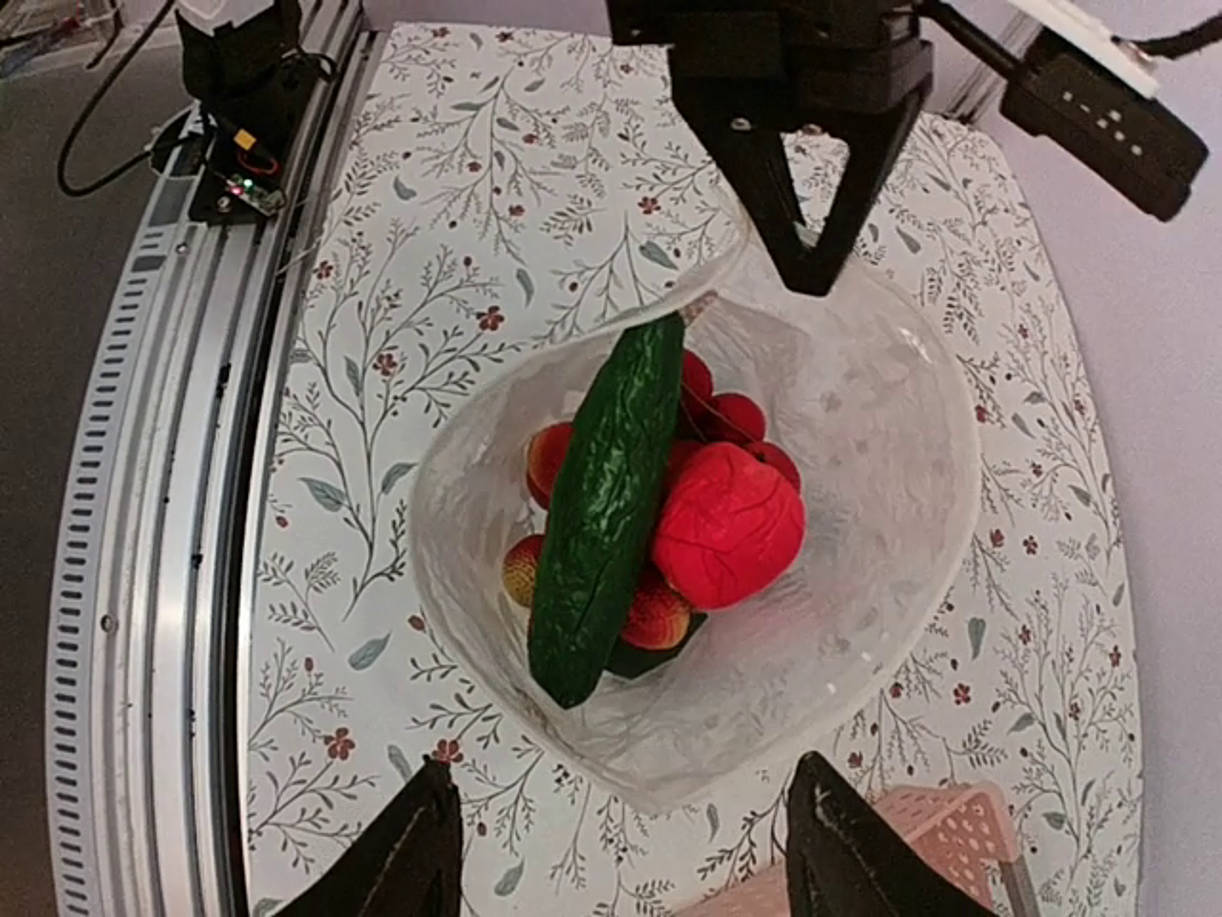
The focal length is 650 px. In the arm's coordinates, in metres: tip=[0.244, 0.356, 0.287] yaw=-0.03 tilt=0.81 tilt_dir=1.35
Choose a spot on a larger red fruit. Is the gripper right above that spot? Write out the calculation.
Larger red fruit: pixel (732, 530)
Where the gripper would land: (526, 711)
Offset right in the picture ≈ 0.069 m
Offset up in the picture ≈ 0.072 m
Picture right, in the arm's axes = (cos(yaw), sin(yaw)) = (cos(-0.03), sin(-0.03)) = (1.000, -0.030)
Picture up, in the arm's axes = (-sin(yaw), cos(yaw)) = (0.030, 1.000)
Move = offset right × picture right + offset up × picture up = 0.069 × (1.000, -0.030) + 0.072 × (0.030, 1.000) = (0.071, 0.070) m
Goal = tip + move = (0.244, 0.356) + (0.071, 0.070) = (0.315, 0.426) m
Distance to move = √(0.071² + 0.070²) = 0.100 m
Lined up (within 0.02 m)? 0.100 ≥ 0.02, so no
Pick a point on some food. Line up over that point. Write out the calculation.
Food: pixel (608, 486)
Where the gripper would land: (526, 711)
Offset right in the picture ≈ 0.021 m
Offset up in the picture ≈ 0.088 m
Picture right, in the arm's axes = (cos(yaw), sin(yaw)) = (cos(-0.03), sin(-0.03)) = (1.000, -0.030)
Picture up, in the arm's axes = (-sin(yaw), cos(yaw)) = (0.030, 1.000)
Move = offset right × picture right + offset up × picture up = 0.021 × (1.000, -0.030) + 0.088 × (0.030, 1.000) = (0.024, 0.087) m
Goal = tip + move = (0.244, 0.356) + (0.024, 0.087) = (0.268, 0.443) m
Distance to move = √(0.024² + 0.087²) = 0.090 m
Already lined up (within 0.02 m)? 0.090 ≥ 0.02, so no
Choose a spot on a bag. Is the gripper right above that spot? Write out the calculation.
Bag: pixel (860, 390)
Where the gripper would land: (526, 711)
Offset right in the picture ≈ 0.098 m
Offset up in the picture ≈ 0.106 m
Picture right, in the arm's axes = (cos(yaw), sin(yaw)) = (cos(-0.03), sin(-0.03)) = (1.000, -0.030)
Picture up, in the arm's axes = (-sin(yaw), cos(yaw)) = (0.030, 1.000)
Move = offset right × picture right + offset up × picture up = 0.098 × (1.000, -0.030) + 0.106 × (0.030, 1.000) = (0.101, 0.103) m
Goal = tip + move = (0.244, 0.356) + (0.101, 0.103) = (0.345, 0.459) m
Distance to move = √(0.101² + 0.103²) = 0.144 m
Lined up (within 0.02 m)? 0.144 ≥ 0.02, so no
